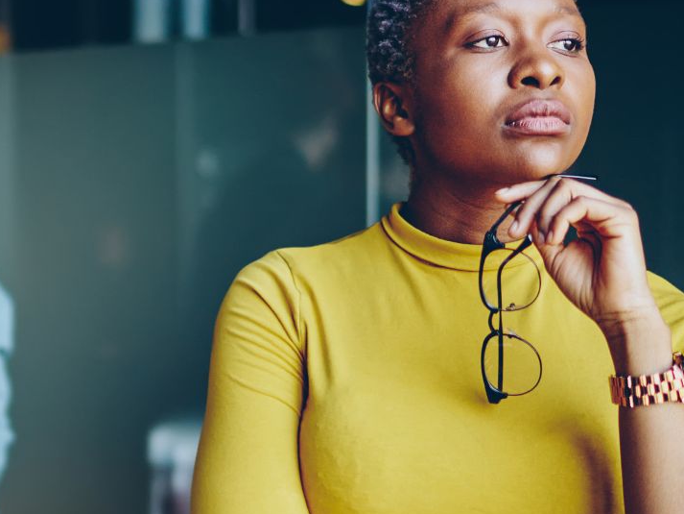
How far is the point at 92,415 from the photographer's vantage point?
3049mm

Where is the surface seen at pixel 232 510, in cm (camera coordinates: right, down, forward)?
(-13, 31, 141)

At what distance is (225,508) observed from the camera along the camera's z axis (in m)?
1.42

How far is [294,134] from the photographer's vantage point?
109 inches

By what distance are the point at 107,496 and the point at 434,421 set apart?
5.88 feet

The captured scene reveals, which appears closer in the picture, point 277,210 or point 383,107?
point 383,107

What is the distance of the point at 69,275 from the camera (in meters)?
3.06

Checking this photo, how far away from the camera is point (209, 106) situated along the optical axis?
9.48ft

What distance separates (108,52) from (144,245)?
1.72 feet

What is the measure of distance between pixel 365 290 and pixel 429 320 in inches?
3.6

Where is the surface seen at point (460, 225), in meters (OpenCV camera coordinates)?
(0.15, -0.04, 1.56)

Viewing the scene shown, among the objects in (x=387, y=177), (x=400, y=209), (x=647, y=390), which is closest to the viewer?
(x=647, y=390)

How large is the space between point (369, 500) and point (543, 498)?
0.69ft

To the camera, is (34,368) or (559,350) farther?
(34,368)

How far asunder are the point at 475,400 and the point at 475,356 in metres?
0.06

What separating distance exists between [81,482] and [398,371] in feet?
5.85

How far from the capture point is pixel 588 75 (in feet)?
5.14

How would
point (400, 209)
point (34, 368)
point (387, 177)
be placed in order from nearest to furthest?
1. point (400, 209)
2. point (387, 177)
3. point (34, 368)

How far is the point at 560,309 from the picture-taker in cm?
155

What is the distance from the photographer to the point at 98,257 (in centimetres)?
305

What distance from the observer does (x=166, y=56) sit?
9.68 feet

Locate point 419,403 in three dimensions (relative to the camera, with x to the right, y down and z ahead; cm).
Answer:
(10, 18, 147)
